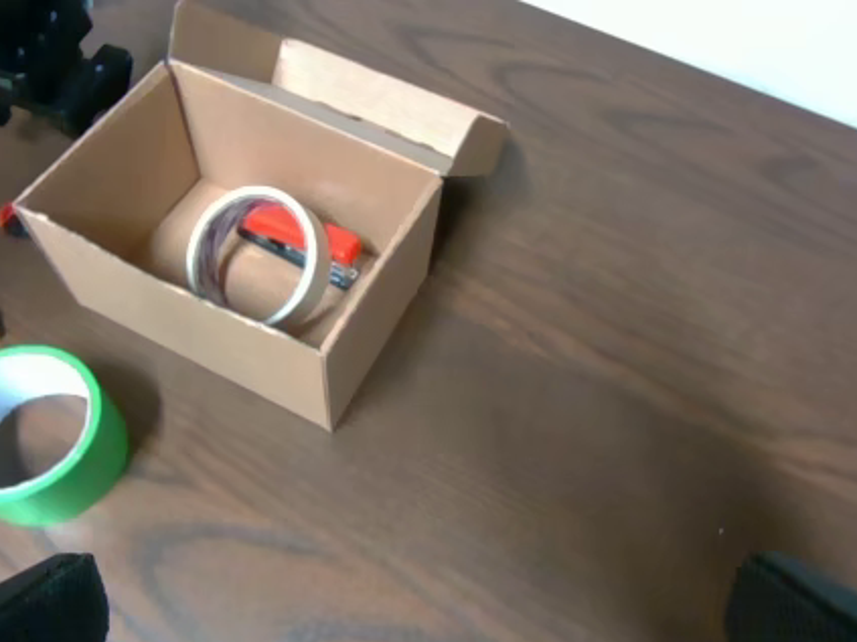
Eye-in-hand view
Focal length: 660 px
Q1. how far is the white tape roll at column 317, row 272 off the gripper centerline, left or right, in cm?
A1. 5.8 centimetres to the left

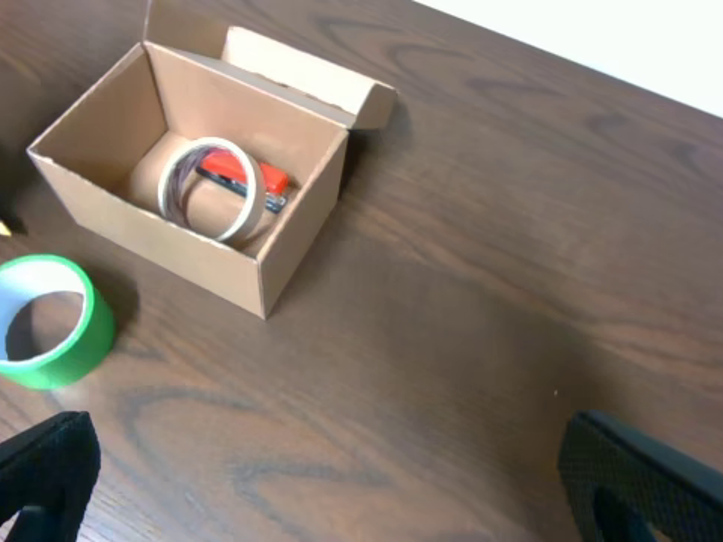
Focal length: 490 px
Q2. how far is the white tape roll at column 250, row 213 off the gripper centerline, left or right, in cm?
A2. 6.2 centimetres to the left

